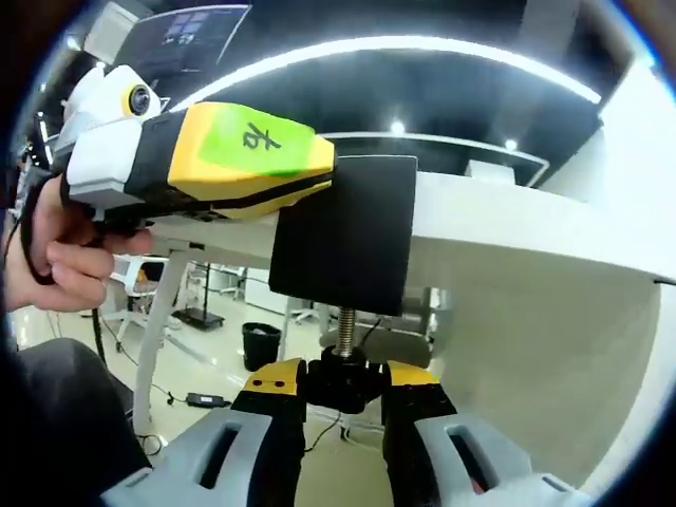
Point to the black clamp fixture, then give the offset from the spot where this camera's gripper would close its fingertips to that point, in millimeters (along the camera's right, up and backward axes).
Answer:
(344, 247), offset (-12, 57, 56)

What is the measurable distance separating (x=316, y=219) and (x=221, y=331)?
79.56 inches

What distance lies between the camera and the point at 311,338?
2073mm

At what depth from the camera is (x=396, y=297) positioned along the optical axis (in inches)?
2.57

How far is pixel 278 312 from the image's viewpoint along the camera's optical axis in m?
2.646

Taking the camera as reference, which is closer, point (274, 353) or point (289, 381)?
point (289, 381)

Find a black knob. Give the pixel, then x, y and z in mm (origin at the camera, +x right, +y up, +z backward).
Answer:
[344, 381], at (-1, -55, -85)

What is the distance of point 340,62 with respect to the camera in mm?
1746

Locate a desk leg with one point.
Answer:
[158, 318]

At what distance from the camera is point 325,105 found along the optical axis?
2.457 metres

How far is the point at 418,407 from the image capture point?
6.2 centimetres

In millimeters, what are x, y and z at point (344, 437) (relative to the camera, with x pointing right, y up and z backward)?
(-14, -772, -701)

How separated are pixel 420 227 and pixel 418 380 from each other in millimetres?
63

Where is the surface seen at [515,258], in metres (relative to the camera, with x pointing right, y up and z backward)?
(0.067, -0.002, -0.071)

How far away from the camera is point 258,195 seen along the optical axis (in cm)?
6.6

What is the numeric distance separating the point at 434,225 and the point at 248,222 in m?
0.075

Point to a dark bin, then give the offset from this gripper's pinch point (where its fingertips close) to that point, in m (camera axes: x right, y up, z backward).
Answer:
(259, 343), offset (-0.518, -0.459, -1.003)

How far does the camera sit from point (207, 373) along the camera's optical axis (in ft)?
3.091

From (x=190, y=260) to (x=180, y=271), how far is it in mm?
47

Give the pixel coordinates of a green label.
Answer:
(248,158)

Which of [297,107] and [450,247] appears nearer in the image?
[450,247]

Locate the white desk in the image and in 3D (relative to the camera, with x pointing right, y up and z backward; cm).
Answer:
(506, 228), at (5.3, 0.8, -6.1)
